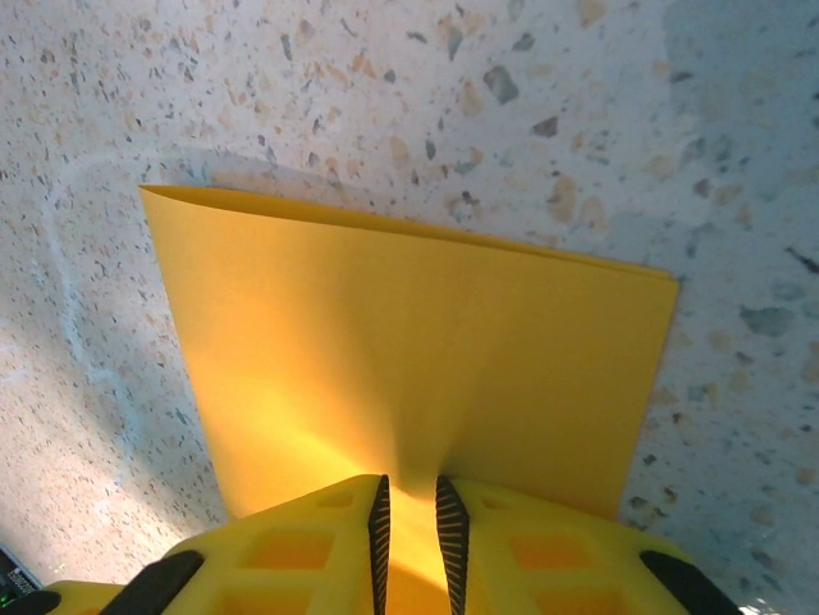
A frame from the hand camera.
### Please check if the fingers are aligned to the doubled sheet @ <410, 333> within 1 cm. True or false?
false

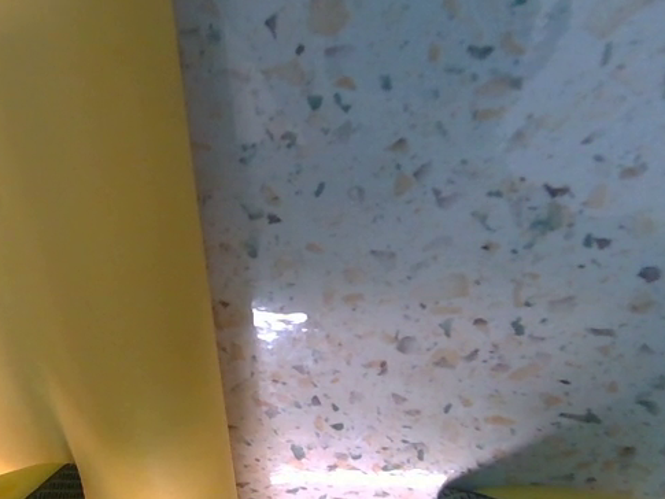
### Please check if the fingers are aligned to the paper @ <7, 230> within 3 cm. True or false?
false

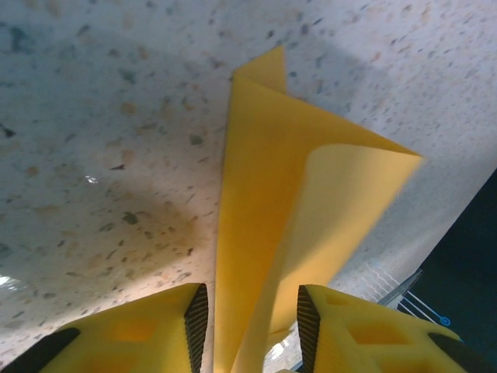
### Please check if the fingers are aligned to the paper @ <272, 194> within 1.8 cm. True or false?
false

